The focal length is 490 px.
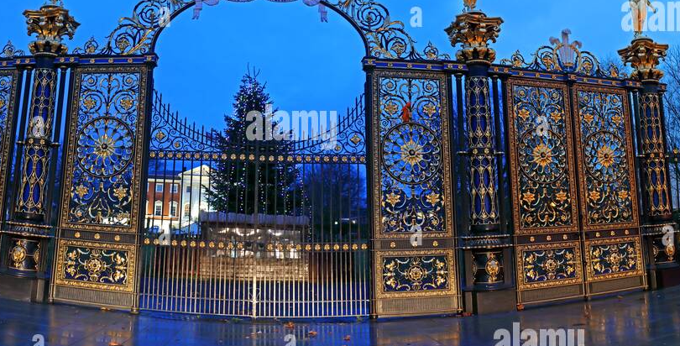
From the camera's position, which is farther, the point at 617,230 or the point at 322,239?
the point at 617,230

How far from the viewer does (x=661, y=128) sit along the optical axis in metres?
10.00

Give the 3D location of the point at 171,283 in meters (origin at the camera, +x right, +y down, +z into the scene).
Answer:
(-2.78, 1.82, 7.80)

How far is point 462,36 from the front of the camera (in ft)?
27.7

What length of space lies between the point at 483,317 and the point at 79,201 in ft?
21.9

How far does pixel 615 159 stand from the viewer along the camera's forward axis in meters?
9.62

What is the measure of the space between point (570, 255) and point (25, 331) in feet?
27.9

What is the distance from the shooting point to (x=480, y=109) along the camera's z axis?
8.32 metres

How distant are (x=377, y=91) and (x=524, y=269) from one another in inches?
151

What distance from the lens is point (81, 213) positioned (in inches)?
299

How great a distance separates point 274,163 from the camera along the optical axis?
25.9ft

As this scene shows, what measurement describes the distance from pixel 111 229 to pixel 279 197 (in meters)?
3.54

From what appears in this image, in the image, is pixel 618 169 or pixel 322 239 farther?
pixel 618 169

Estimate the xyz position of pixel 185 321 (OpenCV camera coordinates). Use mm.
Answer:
(-2301, 2191, 7023)

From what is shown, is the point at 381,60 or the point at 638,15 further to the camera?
the point at 638,15

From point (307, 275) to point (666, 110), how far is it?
22.8 metres

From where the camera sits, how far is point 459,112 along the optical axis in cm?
842

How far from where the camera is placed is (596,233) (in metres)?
9.21

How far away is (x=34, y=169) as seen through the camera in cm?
749

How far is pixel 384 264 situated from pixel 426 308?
3.09 feet

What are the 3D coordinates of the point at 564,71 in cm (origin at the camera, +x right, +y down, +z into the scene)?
(404, -184, 929)
